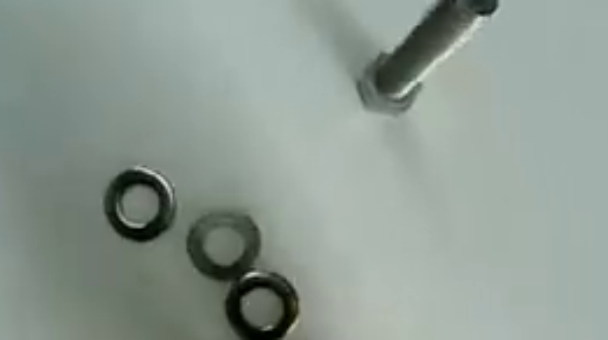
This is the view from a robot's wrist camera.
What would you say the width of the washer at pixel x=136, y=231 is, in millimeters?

20 mm

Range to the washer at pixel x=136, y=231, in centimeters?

13.0 cm

